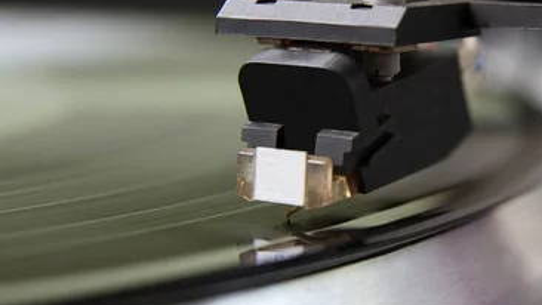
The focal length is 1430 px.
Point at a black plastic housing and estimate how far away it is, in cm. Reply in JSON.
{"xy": [360, 108], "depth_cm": 16.2}
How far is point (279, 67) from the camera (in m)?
0.161
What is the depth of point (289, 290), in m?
0.156
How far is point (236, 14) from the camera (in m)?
0.164
